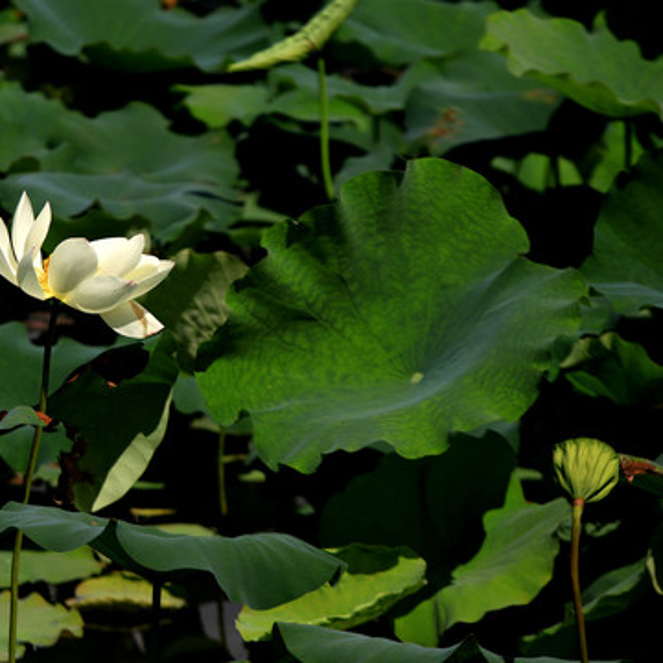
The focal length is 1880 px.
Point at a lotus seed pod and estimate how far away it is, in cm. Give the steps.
Location: (586, 468)
Endpoints: (555, 450), (614, 485)
Apparent size = √((614 − 555)² + (485 − 450)²) = 69 px
Real size ≈ 6.9 cm
Depth = focal length × real size ÷ apparent size = 1880 × 6.9 ÷ 69 = 188.0 cm
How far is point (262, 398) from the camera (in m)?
2.352
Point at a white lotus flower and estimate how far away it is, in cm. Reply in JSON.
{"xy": [78, 269], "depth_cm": 204.4}
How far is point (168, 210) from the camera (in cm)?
318.7
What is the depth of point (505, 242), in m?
2.407
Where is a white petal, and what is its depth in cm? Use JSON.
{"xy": [0, 247], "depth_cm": 209.0}
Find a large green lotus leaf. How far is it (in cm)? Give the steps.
Location: (387, 321)
Endpoints: (207, 395), (575, 273)
Apparent size = √((575 − 207)² + (395 − 273)²) = 388 px
Real size ≈ 49.4 cm
Depth = focal length × real size ÷ apparent size = 1880 × 49.4 ÷ 388 = 239.4 cm
